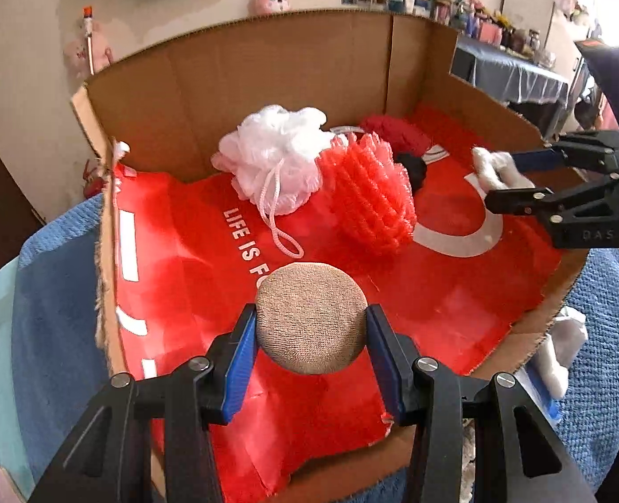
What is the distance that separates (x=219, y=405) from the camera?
0.214 ft

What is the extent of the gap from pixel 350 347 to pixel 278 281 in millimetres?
43

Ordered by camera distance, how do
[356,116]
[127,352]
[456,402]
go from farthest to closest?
[356,116] → [127,352] → [456,402]

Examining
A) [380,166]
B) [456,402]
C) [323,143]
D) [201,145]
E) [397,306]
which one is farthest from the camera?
[201,145]

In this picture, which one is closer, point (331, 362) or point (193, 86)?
point (331, 362)

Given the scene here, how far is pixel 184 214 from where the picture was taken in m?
0.204

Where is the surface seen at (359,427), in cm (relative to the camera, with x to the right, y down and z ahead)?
(2.6, 9.3, 12.0)

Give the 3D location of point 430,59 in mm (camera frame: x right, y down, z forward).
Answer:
(145, -229, 245)

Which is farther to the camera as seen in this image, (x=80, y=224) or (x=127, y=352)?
(x=80, y=224)

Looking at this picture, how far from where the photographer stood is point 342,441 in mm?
114

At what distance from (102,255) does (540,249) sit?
0.335 meters

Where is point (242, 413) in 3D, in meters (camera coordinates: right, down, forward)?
(-0.036, 0.087, 0.125)

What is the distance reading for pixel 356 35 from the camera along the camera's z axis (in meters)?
0.194

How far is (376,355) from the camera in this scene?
9.8cm

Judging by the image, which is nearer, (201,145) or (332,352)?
(332,352)

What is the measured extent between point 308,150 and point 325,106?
0.096 m

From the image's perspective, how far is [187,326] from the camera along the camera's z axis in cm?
14.4

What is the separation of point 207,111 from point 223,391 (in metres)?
0.210

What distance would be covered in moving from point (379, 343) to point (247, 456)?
0.092 m

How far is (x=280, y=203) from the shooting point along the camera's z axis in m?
0.191

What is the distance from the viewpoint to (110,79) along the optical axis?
0.427 feet

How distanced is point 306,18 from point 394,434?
29.3cm

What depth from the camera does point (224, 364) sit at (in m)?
0.080
